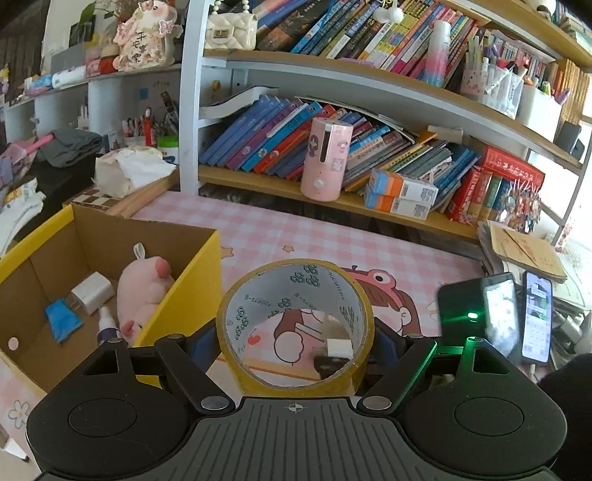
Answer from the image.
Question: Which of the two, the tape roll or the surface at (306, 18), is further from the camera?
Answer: the surface at (306, 18)

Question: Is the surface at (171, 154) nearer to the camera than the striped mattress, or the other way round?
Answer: The camera can't see the striped mattress from here.

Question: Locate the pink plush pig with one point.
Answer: (142, 289)

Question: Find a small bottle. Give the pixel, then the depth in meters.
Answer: (105, 328), 0.24 m

